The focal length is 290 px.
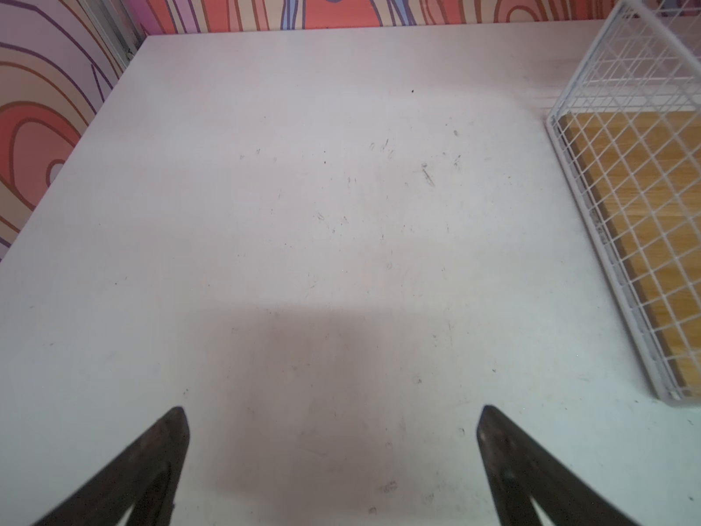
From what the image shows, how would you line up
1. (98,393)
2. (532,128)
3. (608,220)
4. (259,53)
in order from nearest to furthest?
(98,393) < (608,220) < (532,128) < (259,53)

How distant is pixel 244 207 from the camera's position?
21.6 centimetres

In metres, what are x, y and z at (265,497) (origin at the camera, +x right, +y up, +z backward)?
(-0.041, -0.103, -0.138)

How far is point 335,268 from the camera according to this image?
0.192 m

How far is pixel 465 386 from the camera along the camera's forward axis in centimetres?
16.0

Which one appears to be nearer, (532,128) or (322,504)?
(322,504)

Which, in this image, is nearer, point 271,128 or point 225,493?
point 225,493

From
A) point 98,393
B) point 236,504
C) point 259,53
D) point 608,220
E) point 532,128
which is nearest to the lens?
point 236,504

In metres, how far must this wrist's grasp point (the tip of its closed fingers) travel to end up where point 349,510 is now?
0.070

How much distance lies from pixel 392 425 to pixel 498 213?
5.75 inches

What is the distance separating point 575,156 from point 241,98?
283mm

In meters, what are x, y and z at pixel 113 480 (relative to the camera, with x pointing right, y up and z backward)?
(-0.053, -0.045, -0.063)

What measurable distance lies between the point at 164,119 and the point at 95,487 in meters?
0.295

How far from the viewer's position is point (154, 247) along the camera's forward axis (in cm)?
20.1

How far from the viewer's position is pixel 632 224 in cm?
18.7

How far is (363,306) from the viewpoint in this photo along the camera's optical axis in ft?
0.591

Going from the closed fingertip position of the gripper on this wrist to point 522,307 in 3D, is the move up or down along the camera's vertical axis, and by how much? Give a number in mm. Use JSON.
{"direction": "up", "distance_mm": 26}

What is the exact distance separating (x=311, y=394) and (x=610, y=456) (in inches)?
5.64

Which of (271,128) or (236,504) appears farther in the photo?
(271,128)

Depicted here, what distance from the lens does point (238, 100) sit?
277 millimetres

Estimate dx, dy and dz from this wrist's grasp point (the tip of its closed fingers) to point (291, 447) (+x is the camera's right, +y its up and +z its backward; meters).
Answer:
(-0.023, -0.037, -0.052)

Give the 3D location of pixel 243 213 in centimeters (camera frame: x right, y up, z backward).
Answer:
(-8.0, 3.5, -21.4)

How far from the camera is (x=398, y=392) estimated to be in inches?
6.24

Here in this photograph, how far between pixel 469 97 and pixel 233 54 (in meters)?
0.252

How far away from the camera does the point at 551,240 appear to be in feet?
0.648

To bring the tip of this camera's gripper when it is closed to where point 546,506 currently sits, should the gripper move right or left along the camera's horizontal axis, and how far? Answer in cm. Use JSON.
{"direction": "right", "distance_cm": 5.0}

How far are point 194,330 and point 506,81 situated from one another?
32.2 centimetres
